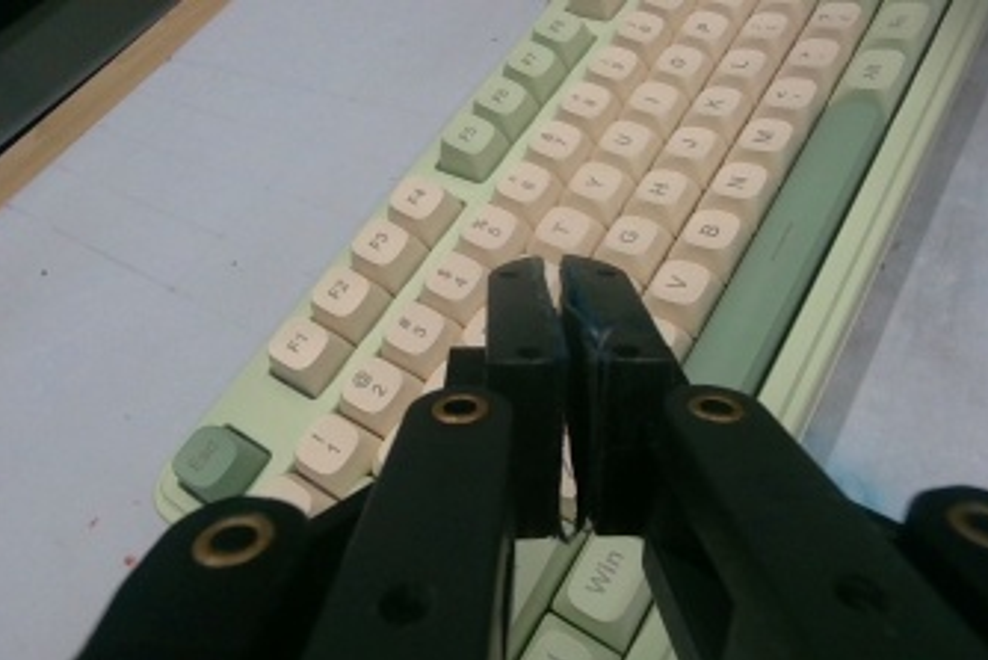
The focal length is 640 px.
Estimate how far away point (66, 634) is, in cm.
19.1
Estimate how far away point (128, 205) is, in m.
0.303
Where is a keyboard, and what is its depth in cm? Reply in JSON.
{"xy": [690, 140], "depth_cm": 18.9}
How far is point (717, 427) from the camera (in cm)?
7.5
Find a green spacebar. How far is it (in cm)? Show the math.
Pixel: (749, 318)
Endpoints: (759, 228), (820, 258)
Span in pixels = √((820 - 759)² + (258 - 228)²) = 68 px
True span ≈ 1.7 cm
Distance = focal length · true span / span in pixels = 640 · 1.7 / 68 = 16.0 cm
